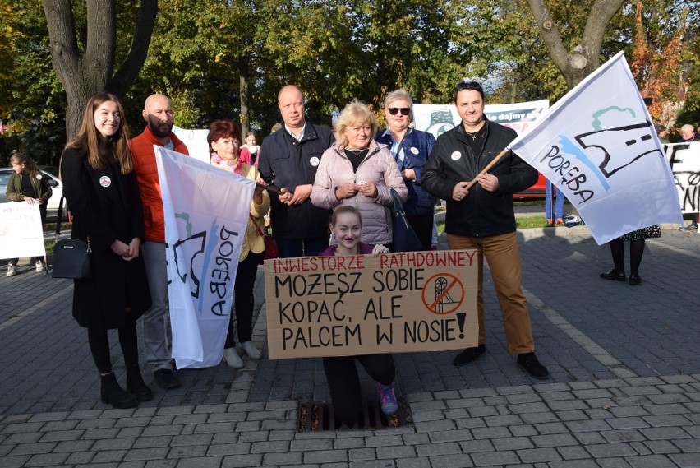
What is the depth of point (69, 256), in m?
3.98
